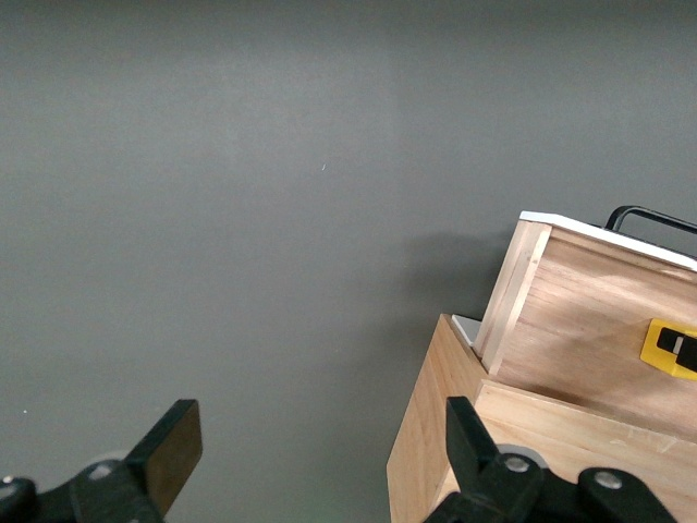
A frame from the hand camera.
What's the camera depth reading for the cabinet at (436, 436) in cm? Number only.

46.5

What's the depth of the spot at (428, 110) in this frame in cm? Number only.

53.3

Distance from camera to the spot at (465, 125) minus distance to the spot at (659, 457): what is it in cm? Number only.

14.3

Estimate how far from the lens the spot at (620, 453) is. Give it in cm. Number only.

39.3

